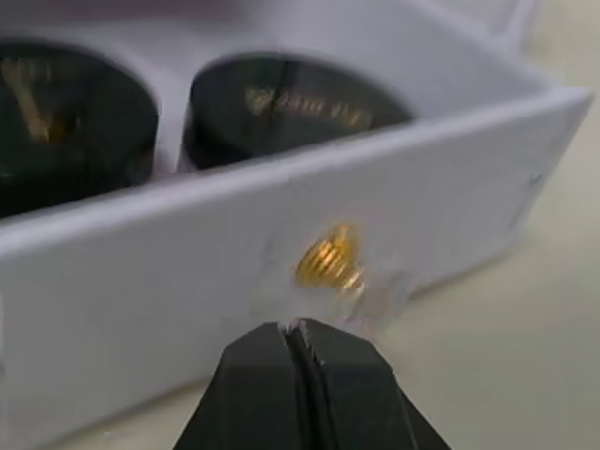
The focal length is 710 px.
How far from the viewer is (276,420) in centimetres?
6.8

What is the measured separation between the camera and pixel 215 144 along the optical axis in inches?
5.62

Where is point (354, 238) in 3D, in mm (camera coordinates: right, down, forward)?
(10, 3, 133)

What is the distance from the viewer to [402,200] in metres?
0.138

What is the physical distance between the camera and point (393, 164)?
129 mm

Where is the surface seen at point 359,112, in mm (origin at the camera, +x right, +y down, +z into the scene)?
(13, -24, 161)

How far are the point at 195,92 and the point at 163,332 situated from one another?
0.193ft

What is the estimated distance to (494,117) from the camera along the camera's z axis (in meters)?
0.145

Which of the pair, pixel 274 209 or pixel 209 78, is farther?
pixel 209 78

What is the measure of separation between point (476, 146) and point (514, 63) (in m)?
0.042

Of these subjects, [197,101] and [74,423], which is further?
[197,101]

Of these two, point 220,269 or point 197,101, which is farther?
point 197,101

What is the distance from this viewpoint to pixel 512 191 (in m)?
0.168

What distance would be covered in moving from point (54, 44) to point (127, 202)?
6.8 cm

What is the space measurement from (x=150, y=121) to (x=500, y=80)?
0.287 feet

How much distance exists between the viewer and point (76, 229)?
0.093m

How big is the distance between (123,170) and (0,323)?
0.139ft

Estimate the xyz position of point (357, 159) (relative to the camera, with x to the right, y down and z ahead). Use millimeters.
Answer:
(9, -11, 122)

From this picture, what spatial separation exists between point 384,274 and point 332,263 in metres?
0.022

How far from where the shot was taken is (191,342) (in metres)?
0.122

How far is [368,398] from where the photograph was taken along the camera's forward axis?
2.86 inches
